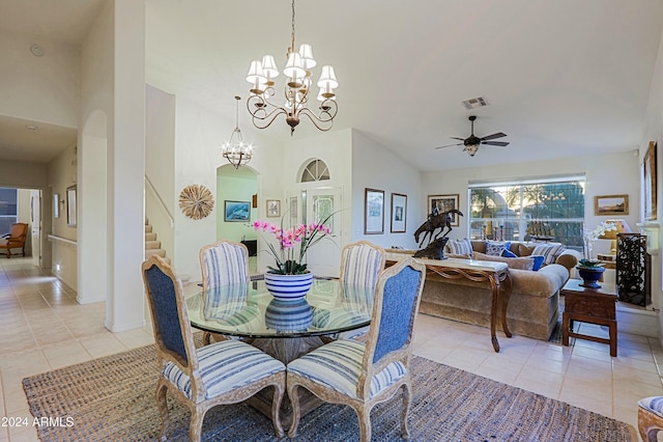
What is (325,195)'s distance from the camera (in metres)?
6.91

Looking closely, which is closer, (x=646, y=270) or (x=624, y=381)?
(x=624, y=381)

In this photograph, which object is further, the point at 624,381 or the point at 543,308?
the point at 543,308

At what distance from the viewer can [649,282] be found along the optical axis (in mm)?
3553

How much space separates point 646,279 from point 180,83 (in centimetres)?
703

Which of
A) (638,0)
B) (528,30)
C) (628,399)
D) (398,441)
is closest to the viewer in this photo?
(398,441)

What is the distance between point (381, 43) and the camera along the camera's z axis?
3844 millimetres

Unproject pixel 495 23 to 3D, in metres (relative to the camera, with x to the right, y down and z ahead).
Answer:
(1.65, -1.98, 3.25)

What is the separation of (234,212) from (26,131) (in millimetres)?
5443

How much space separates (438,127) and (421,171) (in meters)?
2.94

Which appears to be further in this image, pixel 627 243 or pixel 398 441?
pixel 627 243

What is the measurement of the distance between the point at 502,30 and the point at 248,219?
27.4 feet

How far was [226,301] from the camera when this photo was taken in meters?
2.31

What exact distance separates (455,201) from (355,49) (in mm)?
5408

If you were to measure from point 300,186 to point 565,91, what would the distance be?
197 inches

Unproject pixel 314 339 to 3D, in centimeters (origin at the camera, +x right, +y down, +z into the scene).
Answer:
(-12, 86, 236)

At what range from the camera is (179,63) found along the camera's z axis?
498 cm

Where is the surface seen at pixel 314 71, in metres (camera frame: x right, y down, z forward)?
(-0.24, -2.11, 4.57)

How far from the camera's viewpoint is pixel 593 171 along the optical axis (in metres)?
6.42

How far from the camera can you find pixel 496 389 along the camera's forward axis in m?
2.35

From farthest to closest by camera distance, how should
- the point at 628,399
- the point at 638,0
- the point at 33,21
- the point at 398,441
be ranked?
the point at 33,21 → the point at 638,0 → the point at 628,399 → the point at 398,441

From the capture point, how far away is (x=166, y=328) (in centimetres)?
167

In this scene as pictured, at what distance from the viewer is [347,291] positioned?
8.64 ft
